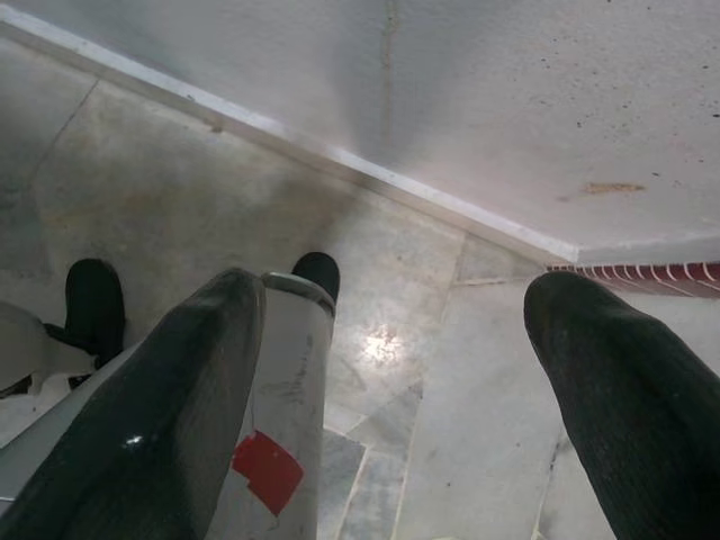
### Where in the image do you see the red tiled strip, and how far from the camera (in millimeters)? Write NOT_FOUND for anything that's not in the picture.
(651, 275), 374 mm

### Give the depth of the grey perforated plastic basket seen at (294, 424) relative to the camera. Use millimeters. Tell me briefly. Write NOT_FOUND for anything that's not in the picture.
NOT_FOUND

